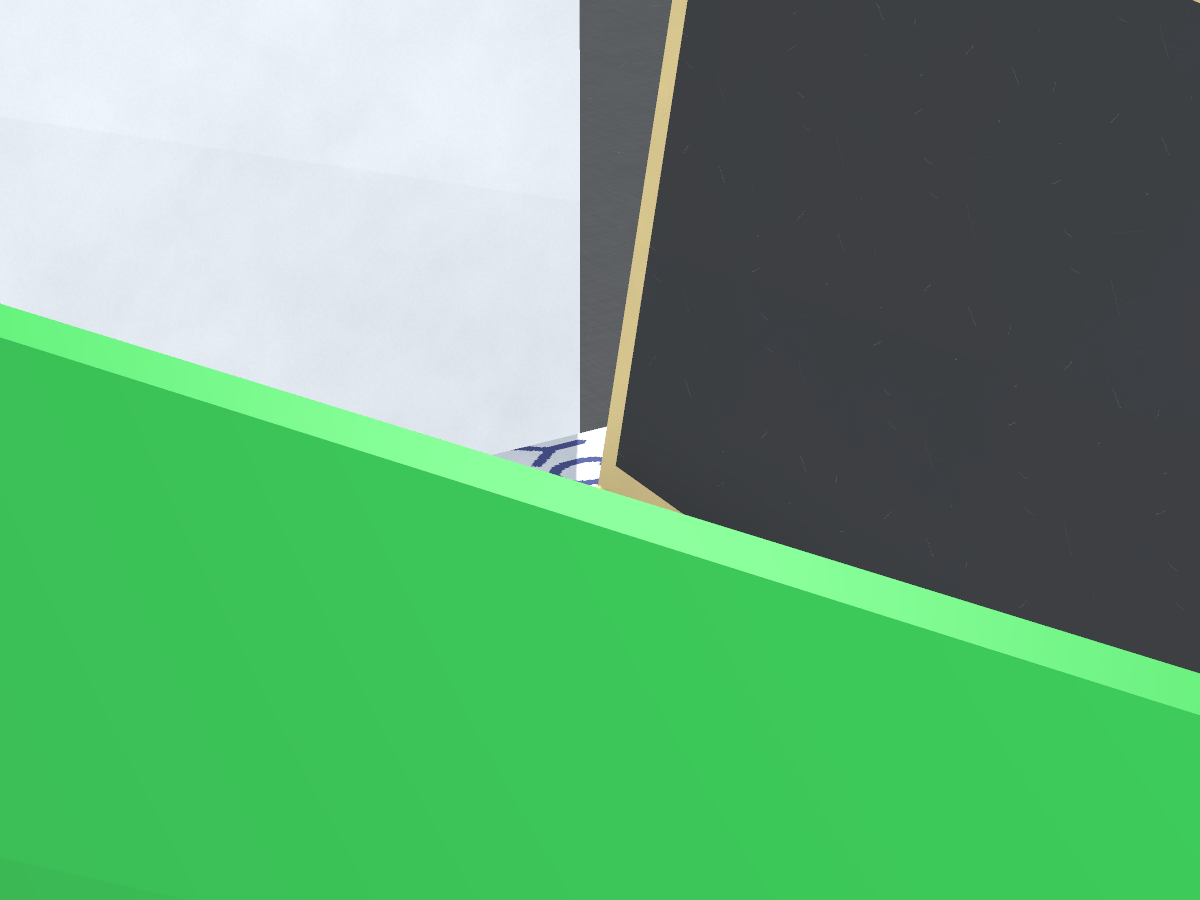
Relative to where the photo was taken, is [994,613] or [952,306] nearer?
[994,613]

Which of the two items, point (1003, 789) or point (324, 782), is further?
point (324, 782)

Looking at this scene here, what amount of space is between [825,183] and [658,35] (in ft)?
12.352

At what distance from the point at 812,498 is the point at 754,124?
0.107 meters

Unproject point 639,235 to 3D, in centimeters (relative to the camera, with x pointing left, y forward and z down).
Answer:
(-1.2, 117.9, -6.3)

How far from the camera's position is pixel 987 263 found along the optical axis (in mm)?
1028

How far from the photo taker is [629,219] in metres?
4.226

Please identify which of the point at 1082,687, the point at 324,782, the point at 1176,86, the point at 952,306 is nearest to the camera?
the point at 1082,687

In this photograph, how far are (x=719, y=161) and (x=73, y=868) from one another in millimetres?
421

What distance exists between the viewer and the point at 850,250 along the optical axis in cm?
108.2

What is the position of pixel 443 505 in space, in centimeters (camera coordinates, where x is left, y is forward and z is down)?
(2.6, 68.2, 0.9)

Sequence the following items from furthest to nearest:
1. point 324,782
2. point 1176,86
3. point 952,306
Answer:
point 952,306
point 1176,86
point 324,782

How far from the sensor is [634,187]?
432.0 centimetres

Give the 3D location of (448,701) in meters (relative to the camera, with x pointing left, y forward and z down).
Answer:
(0.026, 0.696, 0.043)

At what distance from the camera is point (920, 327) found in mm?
1055

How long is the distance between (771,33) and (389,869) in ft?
1.462

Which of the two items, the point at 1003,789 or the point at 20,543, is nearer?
the point at 1003,789

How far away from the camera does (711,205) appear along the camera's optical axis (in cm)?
114.3

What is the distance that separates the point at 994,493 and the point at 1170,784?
1.397 ft

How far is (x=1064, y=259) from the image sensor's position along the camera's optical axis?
1.000 metres

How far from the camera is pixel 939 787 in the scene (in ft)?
2.077

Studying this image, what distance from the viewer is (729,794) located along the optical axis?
661 mm

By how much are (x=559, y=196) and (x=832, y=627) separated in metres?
0.662
